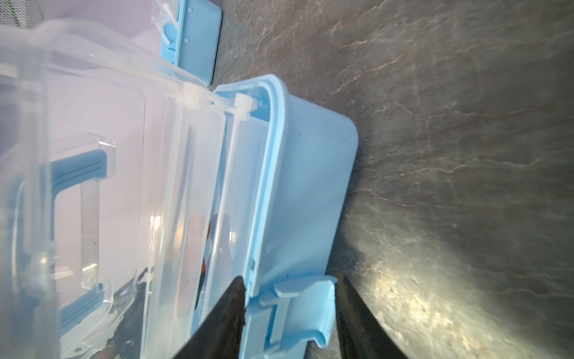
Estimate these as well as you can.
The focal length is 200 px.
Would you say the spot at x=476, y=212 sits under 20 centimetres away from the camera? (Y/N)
Y
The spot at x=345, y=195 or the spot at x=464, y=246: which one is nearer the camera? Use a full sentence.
When the spot at x=345, y=195 and the spot at x=464, y=246 are compared by distance to the camera, the closer is the spot at x=464, y=246.
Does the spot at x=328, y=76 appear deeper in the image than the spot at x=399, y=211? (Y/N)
Y
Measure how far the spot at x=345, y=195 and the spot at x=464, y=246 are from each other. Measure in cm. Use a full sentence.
The spot at x=464, y=246 lies at a distance from the spot at x=345, y=195 of about 7.6 centimetres.
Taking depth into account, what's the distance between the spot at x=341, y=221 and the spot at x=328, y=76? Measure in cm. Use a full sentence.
The segment joining the spot at x=341, y=221 and the spot at x=328, y=76 has a length of 11.7 centimetres.
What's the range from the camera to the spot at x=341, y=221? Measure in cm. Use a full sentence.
The spot at x=341, y=221 lies at roughly 16.4 centimetres from the camera.
